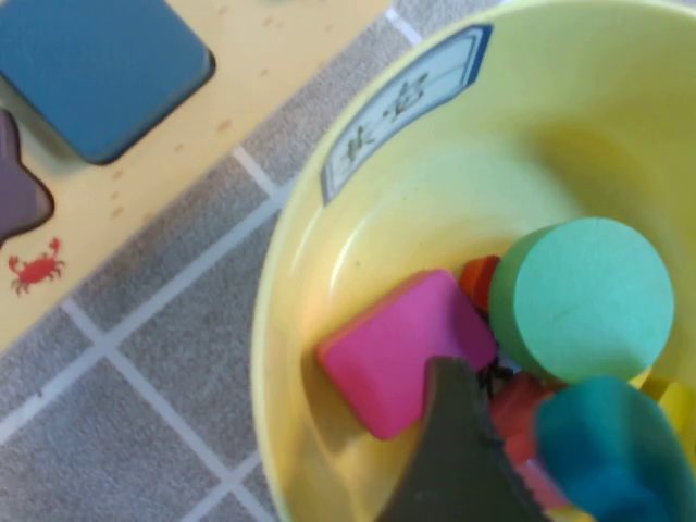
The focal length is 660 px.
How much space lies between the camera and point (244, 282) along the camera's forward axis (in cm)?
15.0

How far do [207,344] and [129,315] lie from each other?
1.8cm

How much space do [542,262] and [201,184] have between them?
7.6cm

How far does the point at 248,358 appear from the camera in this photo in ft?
0.490

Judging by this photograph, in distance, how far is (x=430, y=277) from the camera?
0.480 feet

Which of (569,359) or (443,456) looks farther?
(569,359)

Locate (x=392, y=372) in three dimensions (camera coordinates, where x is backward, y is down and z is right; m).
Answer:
(-0.142, 0.023, 0.009)

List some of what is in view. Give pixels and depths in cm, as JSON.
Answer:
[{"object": "green disc", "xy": [583, 299], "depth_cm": 13.7}, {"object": "pink block", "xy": [402, 347], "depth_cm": 14.3}, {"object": "bowl", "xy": [359, 218], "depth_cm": 15.1}]

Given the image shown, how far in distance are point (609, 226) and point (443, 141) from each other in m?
0.040

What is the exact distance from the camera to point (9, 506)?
0.136 meters

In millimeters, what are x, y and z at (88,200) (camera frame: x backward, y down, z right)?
(-143, -15, -56)

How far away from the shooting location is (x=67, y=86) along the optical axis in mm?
139

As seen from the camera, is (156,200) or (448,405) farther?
(156,200)

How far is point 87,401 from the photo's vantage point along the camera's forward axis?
14.2cm

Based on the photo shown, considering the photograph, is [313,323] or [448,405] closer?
[448,405]

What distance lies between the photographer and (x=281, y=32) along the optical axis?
15.5cm

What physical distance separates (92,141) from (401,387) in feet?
0.273

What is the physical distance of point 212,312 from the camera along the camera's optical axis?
5.84 inches
